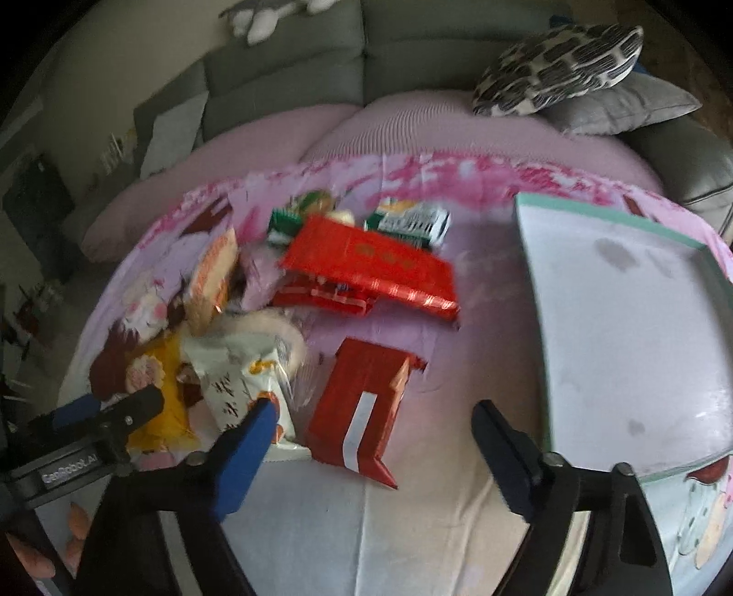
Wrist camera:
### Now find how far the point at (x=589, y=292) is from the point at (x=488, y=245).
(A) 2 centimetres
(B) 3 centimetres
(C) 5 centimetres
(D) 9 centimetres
D

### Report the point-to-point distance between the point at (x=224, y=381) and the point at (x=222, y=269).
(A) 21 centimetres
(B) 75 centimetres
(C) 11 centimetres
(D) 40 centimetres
C

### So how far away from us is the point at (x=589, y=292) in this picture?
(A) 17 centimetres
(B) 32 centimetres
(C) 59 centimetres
A

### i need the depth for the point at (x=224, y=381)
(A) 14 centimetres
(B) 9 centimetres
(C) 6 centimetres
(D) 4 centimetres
A

